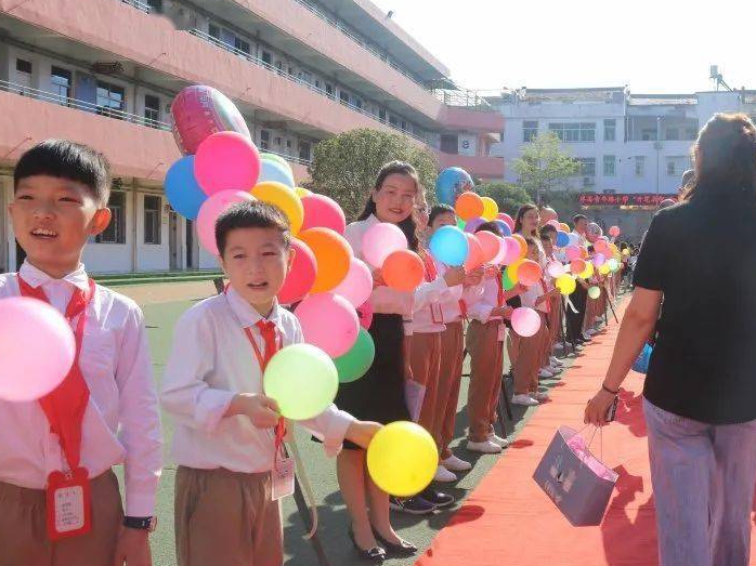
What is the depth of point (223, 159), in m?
2.850
